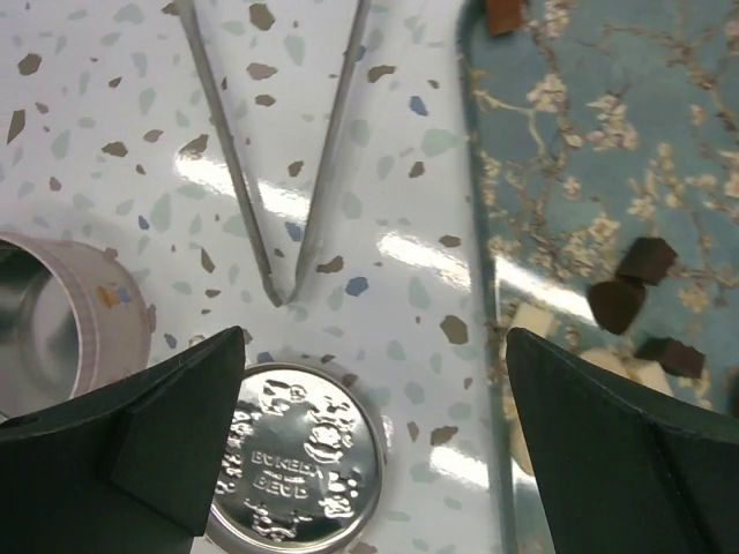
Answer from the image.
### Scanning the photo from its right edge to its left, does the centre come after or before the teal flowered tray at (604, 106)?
After.

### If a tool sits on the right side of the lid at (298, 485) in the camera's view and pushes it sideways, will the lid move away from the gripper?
Yes.

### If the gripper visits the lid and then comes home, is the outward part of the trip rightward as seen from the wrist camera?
No.

